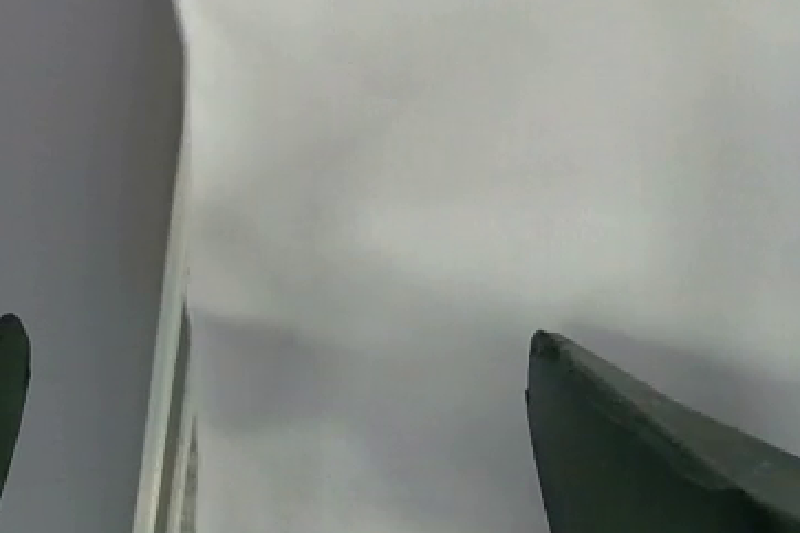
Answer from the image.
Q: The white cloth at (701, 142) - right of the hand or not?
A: Yes
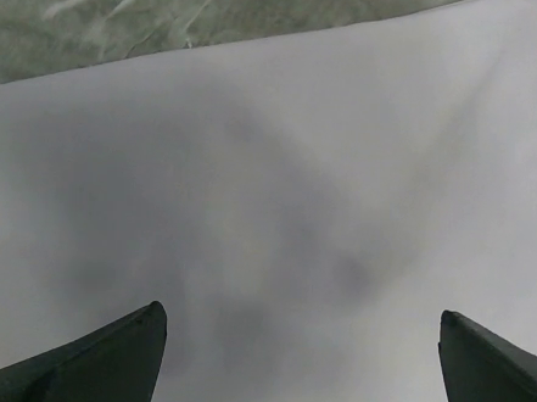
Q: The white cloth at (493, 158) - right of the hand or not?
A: Yes
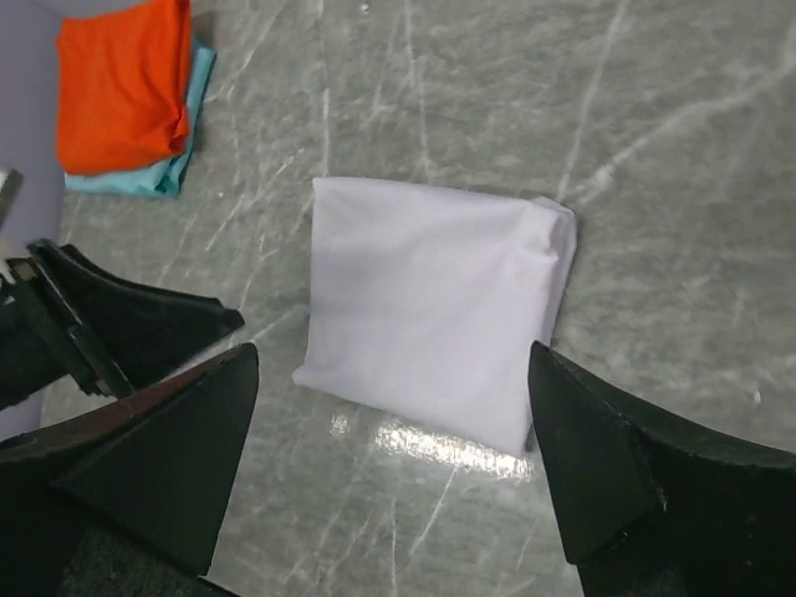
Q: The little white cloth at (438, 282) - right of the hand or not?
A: Yes
